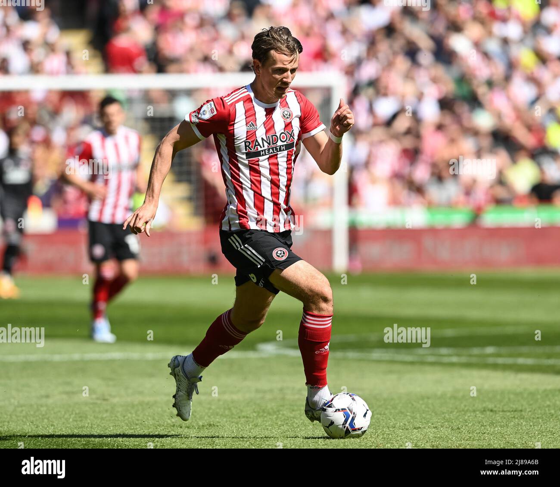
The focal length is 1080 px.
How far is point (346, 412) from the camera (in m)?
5.88
